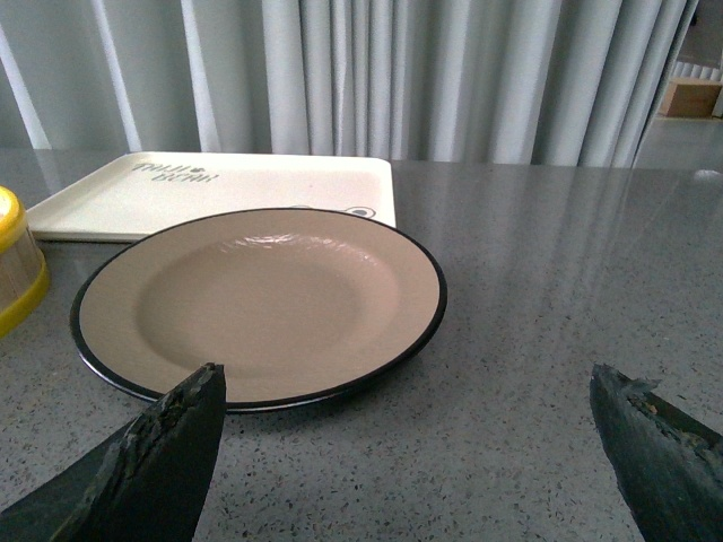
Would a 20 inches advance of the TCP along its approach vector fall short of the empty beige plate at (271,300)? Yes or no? No.
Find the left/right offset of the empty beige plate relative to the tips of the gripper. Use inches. Left: 2.9 inches.
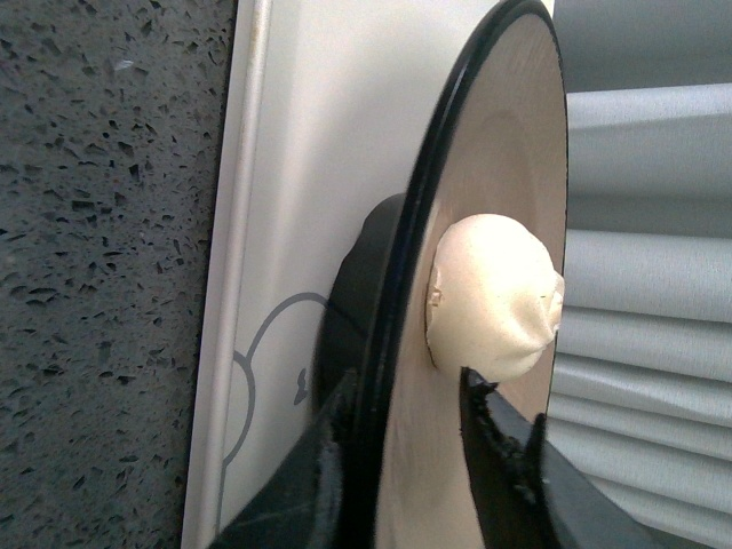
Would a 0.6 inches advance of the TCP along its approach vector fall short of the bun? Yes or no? Yes.
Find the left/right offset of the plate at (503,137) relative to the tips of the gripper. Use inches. Right: 1.6 inches.
